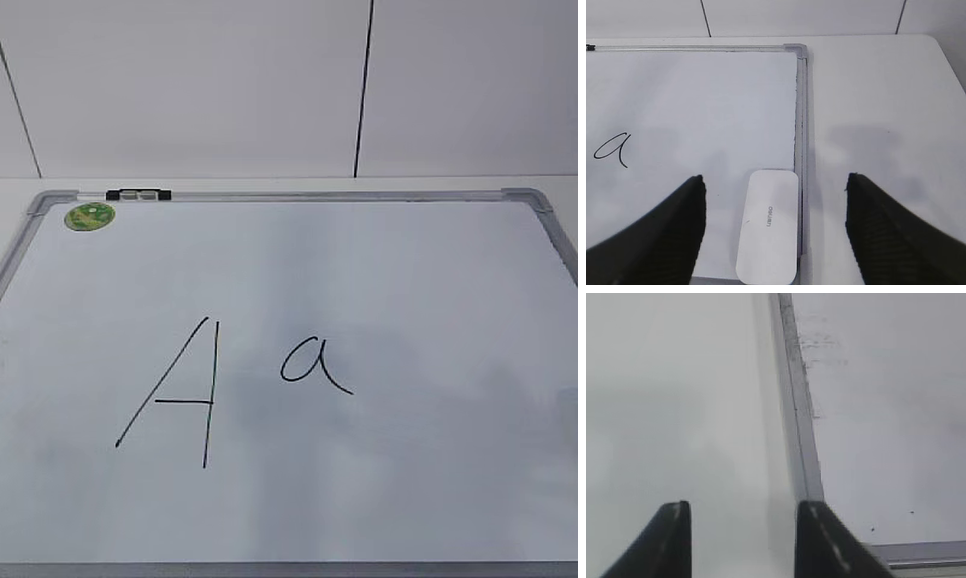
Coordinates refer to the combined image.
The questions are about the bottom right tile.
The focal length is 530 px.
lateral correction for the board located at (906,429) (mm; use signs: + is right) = 117
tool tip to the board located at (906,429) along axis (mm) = 239
